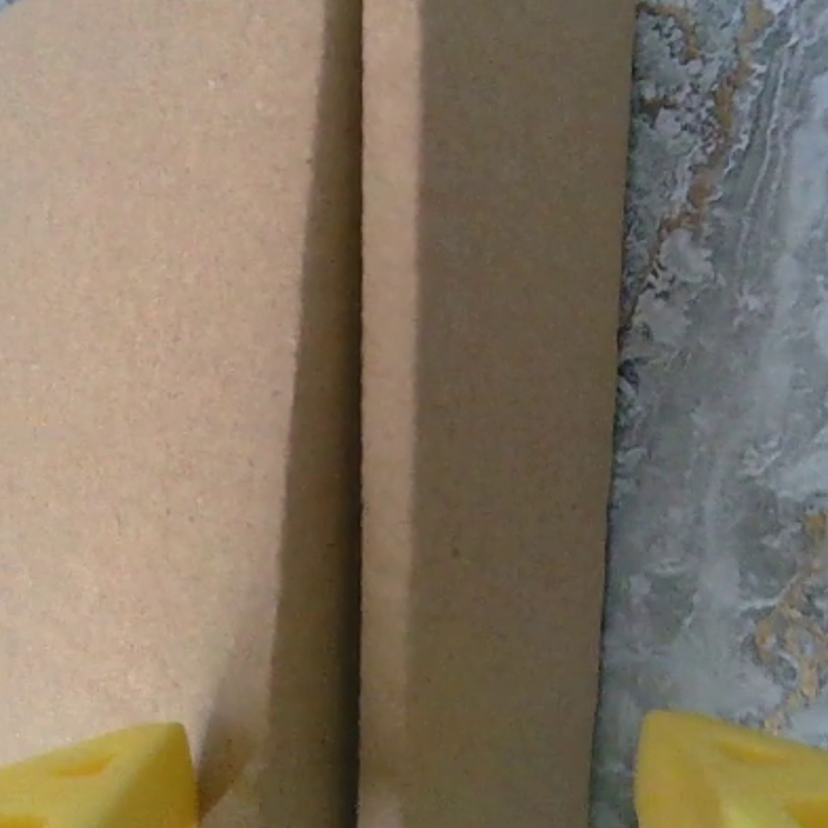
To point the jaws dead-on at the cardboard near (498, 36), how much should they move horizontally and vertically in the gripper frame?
0.009 metres to the right and 0.074 metres up
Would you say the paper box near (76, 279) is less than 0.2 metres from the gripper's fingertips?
yep
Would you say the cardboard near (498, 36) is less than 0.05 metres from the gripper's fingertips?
nope
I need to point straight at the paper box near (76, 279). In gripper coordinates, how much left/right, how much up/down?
0.050 metres to the left and 0.042 metres up
